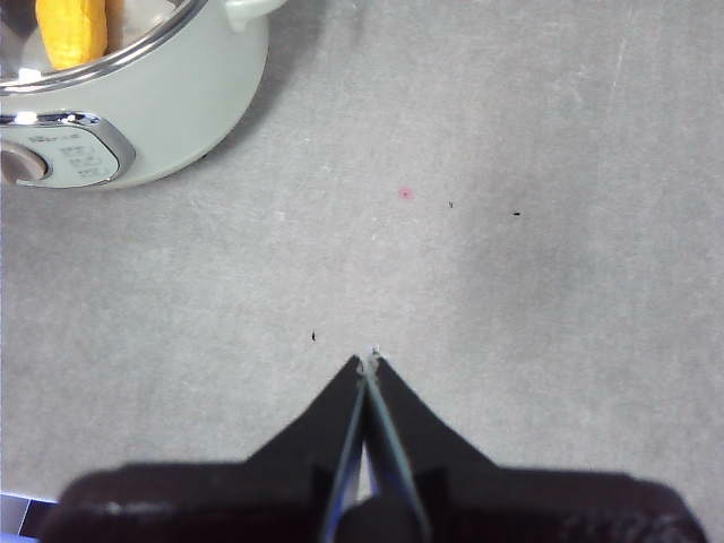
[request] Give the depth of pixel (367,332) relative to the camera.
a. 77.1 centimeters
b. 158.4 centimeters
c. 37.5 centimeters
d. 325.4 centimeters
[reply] c. 37.5 centimeters
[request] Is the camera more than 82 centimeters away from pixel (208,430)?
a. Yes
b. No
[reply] b. No
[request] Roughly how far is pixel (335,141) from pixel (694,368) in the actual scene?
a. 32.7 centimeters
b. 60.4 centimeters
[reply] a. 32.7 centimeters
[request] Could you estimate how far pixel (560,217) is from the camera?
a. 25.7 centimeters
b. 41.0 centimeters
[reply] b. 41.0 centimeters
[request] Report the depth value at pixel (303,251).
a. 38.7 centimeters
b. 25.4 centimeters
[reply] a. 38.7 centimeters
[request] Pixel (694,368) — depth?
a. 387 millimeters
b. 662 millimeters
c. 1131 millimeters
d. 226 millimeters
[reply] a. 387 millimeters
